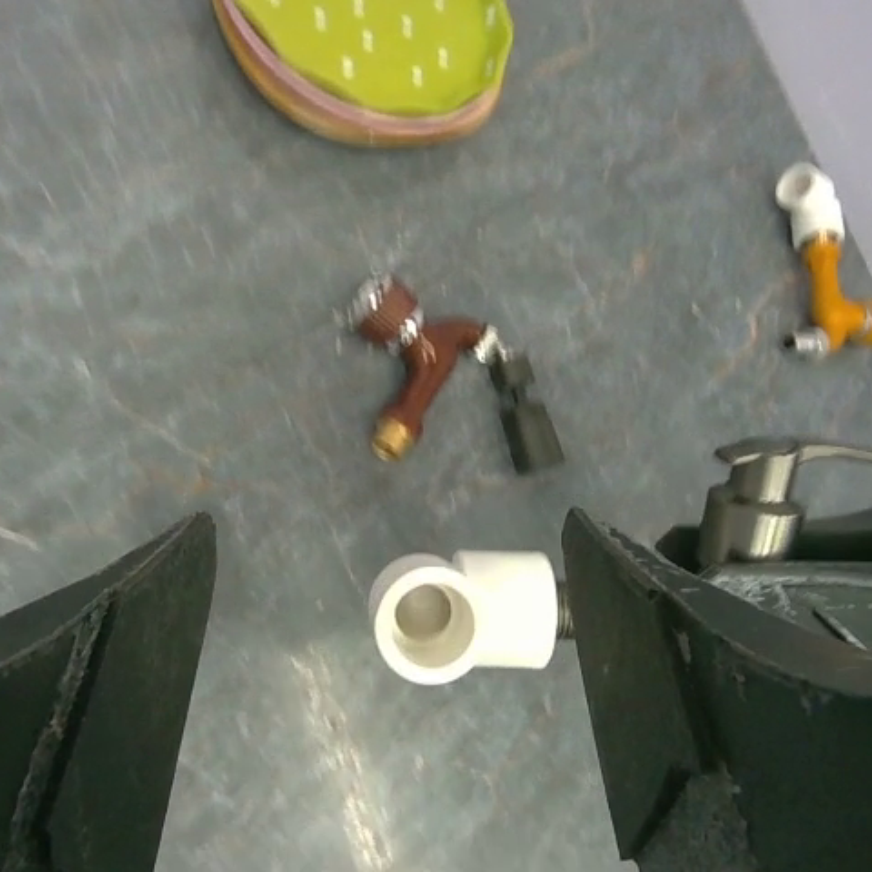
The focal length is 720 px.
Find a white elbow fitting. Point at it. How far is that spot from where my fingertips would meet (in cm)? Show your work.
Where the fingertips would meet: pixel (389, 527), depth ≈ 14.9 cm
White elbow fitting: pixel (478, 609), depth ≈ 20.8 cm
Forward = object depth - fingertip depth = 20.8 - 14.9 = 5.9 cm
Right of the fingertips ≈ 2.5 cm
Down from the fingertips ≈ 3.1 cm
Total distance = √(forward² + right² + down²) = √(5.9² + 2.5² + 3.1²) = 7.1 cm
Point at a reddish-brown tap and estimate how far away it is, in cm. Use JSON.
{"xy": [384, 313], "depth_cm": 39.1}
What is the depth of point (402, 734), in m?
0.368
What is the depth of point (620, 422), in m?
0.479
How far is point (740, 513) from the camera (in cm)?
22.5
